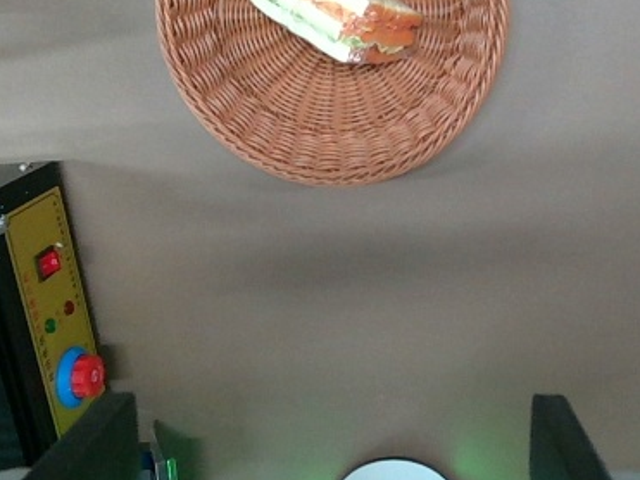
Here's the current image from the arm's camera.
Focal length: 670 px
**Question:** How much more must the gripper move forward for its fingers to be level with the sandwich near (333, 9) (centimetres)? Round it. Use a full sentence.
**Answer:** For the fingertips to be even with the sandwich near (333, 9), the arm must advance 35 cm.

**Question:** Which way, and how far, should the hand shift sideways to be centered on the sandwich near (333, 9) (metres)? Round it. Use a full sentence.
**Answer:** The side offset from the fingertips to the sandwich near (333, 9) works out to 0.03 m left.

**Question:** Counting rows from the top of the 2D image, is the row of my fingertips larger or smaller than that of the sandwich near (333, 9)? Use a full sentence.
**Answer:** The row number is larger for the fingertips.

